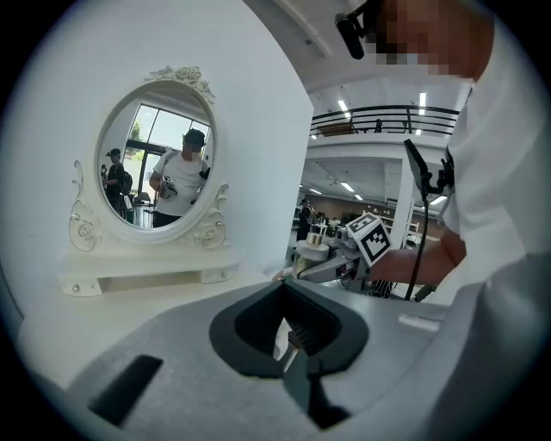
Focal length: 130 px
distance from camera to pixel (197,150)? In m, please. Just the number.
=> 0.46
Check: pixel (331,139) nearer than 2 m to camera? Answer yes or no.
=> no
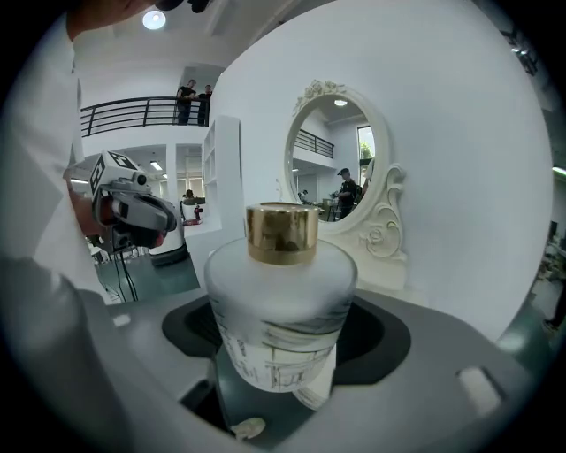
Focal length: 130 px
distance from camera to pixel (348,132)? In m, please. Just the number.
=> 0.45
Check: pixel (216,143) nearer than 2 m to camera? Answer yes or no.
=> yes
